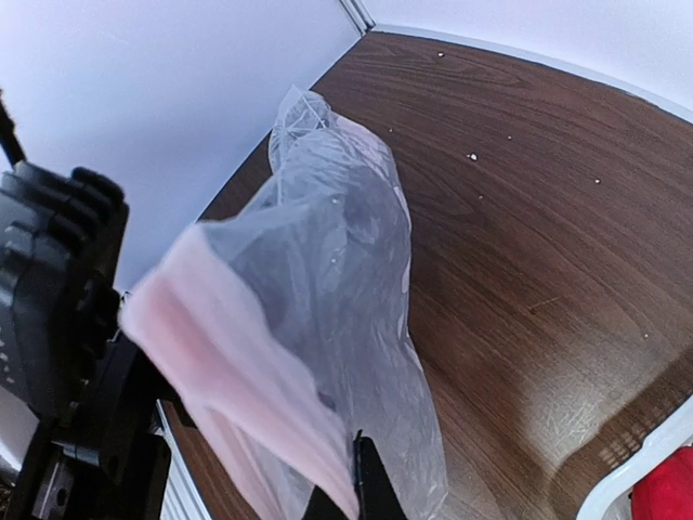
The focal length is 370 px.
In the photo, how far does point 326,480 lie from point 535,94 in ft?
1.47

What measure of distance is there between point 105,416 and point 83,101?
1.851 feet

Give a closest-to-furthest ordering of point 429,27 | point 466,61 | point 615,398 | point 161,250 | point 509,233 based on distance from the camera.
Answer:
point 615,398, point 509,233, point 466,61, point 429,27, point 161,250

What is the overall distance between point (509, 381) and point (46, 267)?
0.31m

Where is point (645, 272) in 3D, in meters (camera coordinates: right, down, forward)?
(0.252, 0.013, 0.245)

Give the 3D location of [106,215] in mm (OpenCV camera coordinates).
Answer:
(-48, -8, 60)

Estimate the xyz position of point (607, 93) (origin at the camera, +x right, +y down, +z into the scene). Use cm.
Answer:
(29.5, -18.9, 32.3)

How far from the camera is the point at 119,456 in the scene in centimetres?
9.0

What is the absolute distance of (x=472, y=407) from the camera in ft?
0.92

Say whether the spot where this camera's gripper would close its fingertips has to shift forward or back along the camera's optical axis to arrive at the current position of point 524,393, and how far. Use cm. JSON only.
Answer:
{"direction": "forward", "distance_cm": 17.2}

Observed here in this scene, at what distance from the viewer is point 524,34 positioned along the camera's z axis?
0.40 metres

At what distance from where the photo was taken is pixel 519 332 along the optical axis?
288 mm

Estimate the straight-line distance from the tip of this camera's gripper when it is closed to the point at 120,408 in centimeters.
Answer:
7.7

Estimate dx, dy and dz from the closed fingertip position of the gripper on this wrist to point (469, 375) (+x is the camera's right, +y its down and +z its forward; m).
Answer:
(0.099, 0.046, 0.202)

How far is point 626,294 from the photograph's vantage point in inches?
9.81

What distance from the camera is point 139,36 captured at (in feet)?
1.43

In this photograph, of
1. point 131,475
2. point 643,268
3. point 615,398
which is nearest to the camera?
point 131,475

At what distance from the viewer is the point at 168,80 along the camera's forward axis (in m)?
0.50

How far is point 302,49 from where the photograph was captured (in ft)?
2.02

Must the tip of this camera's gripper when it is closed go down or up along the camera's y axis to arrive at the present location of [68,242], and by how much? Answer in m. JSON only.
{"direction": "up", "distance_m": 0.057}

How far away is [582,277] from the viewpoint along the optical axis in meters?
0.28

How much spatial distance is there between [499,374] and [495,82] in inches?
13.79

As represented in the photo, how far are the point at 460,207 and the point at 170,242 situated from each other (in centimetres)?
54.2

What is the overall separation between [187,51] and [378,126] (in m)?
0.35

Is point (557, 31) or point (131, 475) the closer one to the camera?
point (131, 475)

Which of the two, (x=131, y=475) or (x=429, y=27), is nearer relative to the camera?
(x=131, y=475)

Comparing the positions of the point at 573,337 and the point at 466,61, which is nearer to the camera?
the point at 573,337
